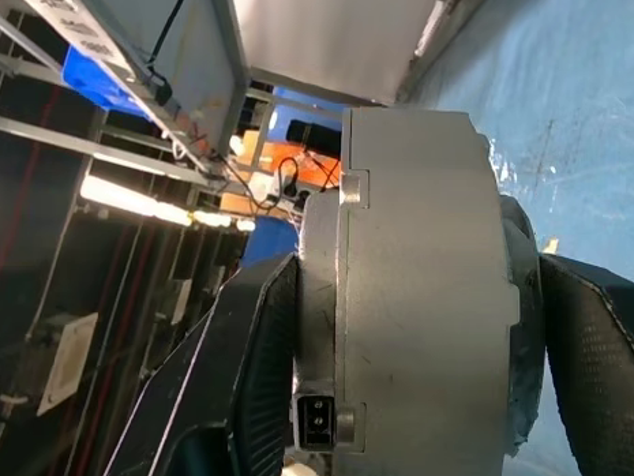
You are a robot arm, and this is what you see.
Operator: ok so pixel x=450, y=56 and the housing at x=413, y=293, which one is further away from the camera in this shot
Robot: pixel x=450, y=56
Operator: Which lies at a shorter distance from the camera: pixel x=93, y=36 or pixel x=368, y=325?
Robot: pixel x=368, y=325
Operator: Which is further off, pixel x=198, y=134 or pixel x=191, y=443?
Robot: pixel x=198, y=134
Operator: Straight-line distance, the housing at x=413, y=293 to pixel x=581, y=420?
Robot: about 32 mm
Operator: Estimate the real-world distance between pixel x=93, y=36 and pixel x=450, y=56.
Robot: about 459 mm
